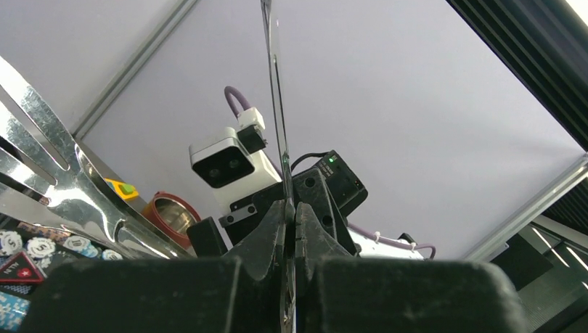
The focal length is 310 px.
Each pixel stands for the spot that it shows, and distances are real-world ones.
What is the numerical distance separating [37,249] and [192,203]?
0.428 meters

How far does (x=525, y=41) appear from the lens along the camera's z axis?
91.20 inches

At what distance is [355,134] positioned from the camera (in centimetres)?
83.7

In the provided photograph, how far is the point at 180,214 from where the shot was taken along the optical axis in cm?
78.8

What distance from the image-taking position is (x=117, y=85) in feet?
2.736

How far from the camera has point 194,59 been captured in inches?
32.72

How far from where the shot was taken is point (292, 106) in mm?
834

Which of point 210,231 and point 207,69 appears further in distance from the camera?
point 207,69

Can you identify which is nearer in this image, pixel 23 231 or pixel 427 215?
pixel 23 231

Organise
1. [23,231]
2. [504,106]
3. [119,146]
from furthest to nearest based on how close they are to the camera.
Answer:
[119,146] → [504,106] → [23,231]

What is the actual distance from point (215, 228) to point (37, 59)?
0.596m

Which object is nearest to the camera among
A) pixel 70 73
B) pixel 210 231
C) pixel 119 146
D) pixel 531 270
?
pixel 210 231

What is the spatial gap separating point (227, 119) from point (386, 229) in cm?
53.1

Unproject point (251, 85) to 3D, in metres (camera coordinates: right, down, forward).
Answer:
(-0.112, -0.213, 0.833)

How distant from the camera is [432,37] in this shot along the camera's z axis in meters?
0.785

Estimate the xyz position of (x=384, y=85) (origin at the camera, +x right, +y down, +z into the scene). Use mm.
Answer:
(234, -210, 813)

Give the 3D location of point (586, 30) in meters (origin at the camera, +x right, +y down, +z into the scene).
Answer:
(1.726, -0.804, 1.844)

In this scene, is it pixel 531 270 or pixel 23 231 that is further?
pixel 531 270

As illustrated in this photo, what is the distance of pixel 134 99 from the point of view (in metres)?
0.853

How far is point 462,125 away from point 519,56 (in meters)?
2.318

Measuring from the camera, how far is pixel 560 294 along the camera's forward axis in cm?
414.6

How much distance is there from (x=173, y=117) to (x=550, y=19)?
240.3 centimetres

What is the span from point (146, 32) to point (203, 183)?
41.3 centimetres
